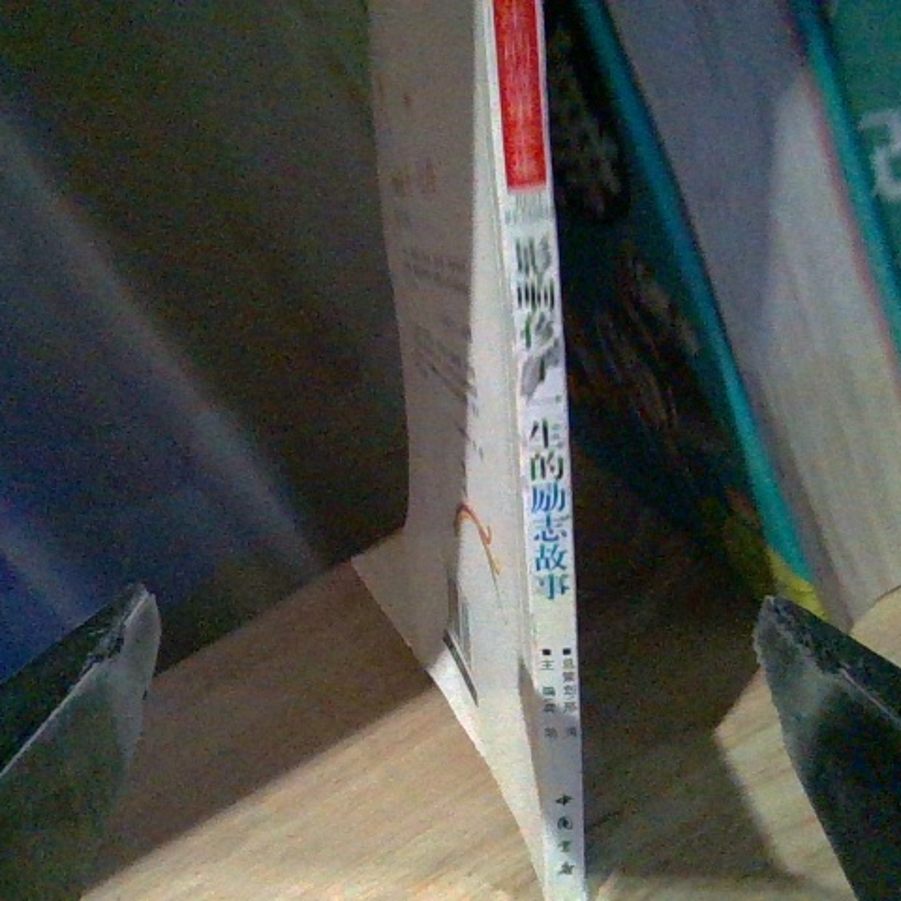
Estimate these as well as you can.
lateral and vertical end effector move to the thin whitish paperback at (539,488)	1.6 cm to the right, 0.4 cm up.
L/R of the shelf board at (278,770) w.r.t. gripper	Left.
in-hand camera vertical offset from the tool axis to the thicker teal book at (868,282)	2.4 cm up.
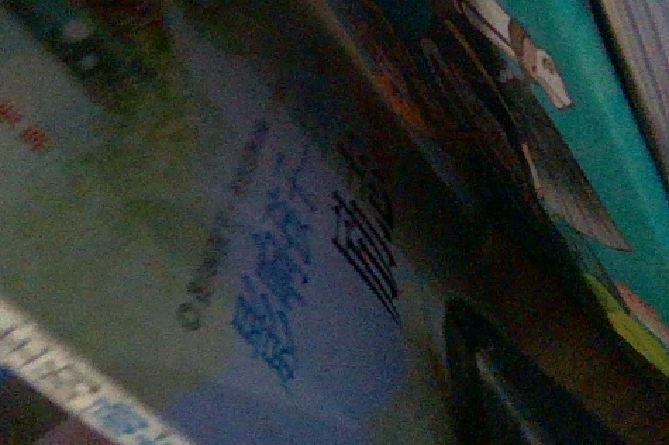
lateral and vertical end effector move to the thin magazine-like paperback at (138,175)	2.7 cm to the left, 4.0 cm up.
